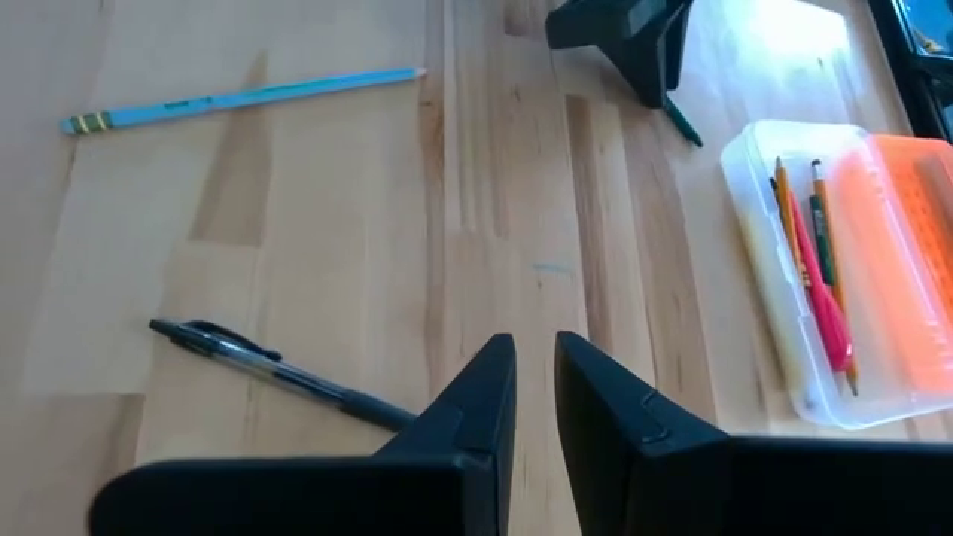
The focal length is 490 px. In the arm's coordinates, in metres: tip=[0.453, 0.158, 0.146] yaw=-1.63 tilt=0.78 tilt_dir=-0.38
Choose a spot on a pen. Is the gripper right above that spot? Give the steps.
Pen: pixel (197, 335)
Spot straight below the gripper: (417, 408)
Offset right in the image: about -0.100 m
Offset up in the image: about 0.026 m
Image right, in the arm's axes = (cos(yaw), sin(yaw)) = (cos(-1.63), sin(-1.63)) = (-0.059, -0.998)
Image up, in the arm's axes = (-sin(yaw), cos(yaw)) = (0.998, -0.059)
Move = offset right * image right + offset up * image up = -0.100 * (-0.059, -0.998) + 0.026 * (0.998, -0.059) = (0.032, 0.098) m
New position = tip + move = (0.453, 0.158) + (0.032, 0.098) = (0.485, 0.256) m
Distance to move = sqrt(0.032^2 + 0.098^2) = 0.103 m
Lined up (within 0.02 m)? 0.103 >= 0.02, so no
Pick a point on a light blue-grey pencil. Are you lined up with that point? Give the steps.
Light blue-grey pencil: pixel (121, 118)
Spot straight below the gripper: (417, 408)
Offset right in the image: about -0.152 m
Offset up in the image: about 0.127 m
Image right, in the arm's axes = (cos(yaw), sin(yaw)) = (cos(-1.63), sin(-1.63)) = (-0.059, -0.998)
Image up, in the arm's axes = (-sin(yaw), cos(yaw)) = (0.998, -0.059)
Move = offset right * image right + offset up * image up = -0.152 * (-0.059, -0.998) + 0.127 * (0.998, -0.059) = (0.136, 0.144) m
New position = tip + move = (0.453, 0.158) + (0.136, 0.144) = (0.589, 0.302) m
Distance to move = sqrt(0.136^2 + 0.144^2) = 0.198 m
Lined up (within 0.02 m)? 0.198 >= 0.02, so no
